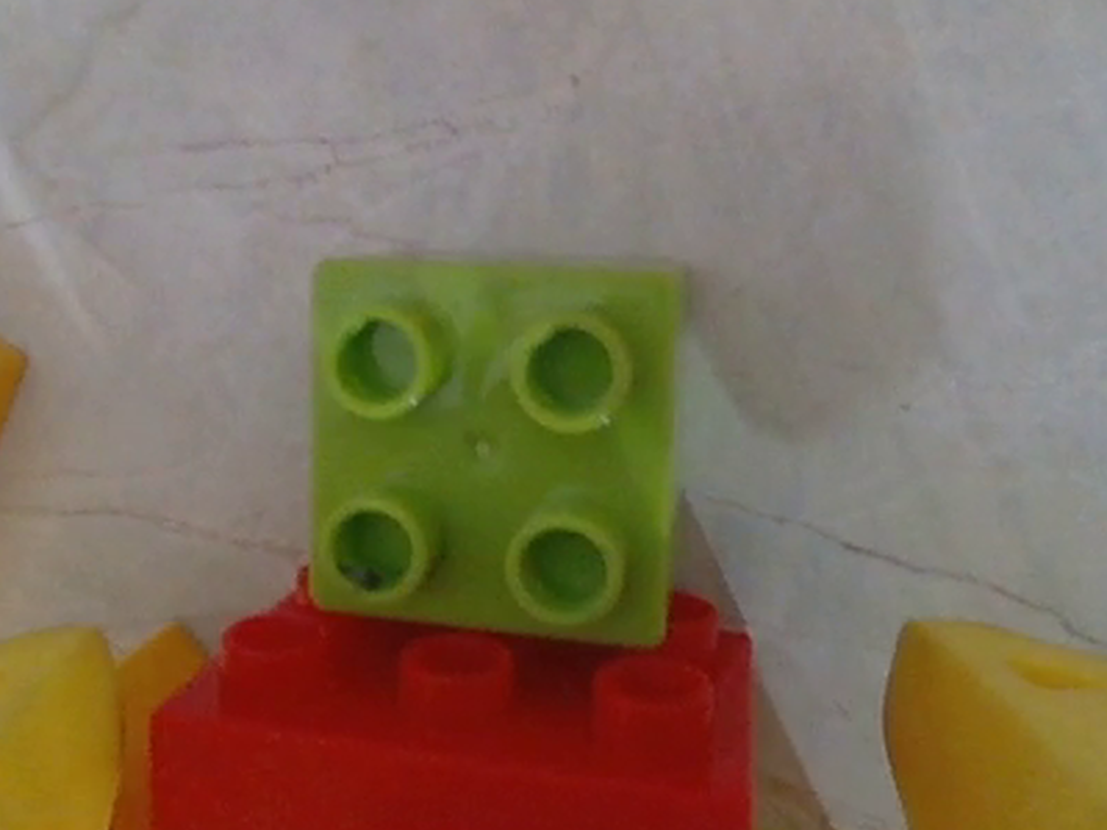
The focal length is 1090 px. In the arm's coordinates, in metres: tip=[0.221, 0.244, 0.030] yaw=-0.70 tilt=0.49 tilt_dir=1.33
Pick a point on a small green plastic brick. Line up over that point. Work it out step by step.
Small green plastic brick: pixel (492, 398)
Where the gripper would land: (501, 681)
Error right in the image ≈ 0.000 m
Error up in the image ≈ 0.025 m
Image right, in the arm's axes = (cos(yaw), sin(yaw)) = (cos(-0.70), sin(-0.70)) = (0.765, -0.644)
Image up, in the arm's axes = (-sin(yaw), cos(yaw)) = (0.644, 0.765)
Move = error right × image right + error up × image up = 0.000 × (0.765, -0.644) + 0.025 × (0.644, 0.765) = (0.016, 0.019) m
New position = tip + move = (0.221, 0.244) + (0.016, 0.019) = (0.237, 0.263) m
Distance to move = √(0.016² + 0.019²) = 0.025 m
Lined up already (within 0.02 m)? 0.025 ≥ 0.02, so no
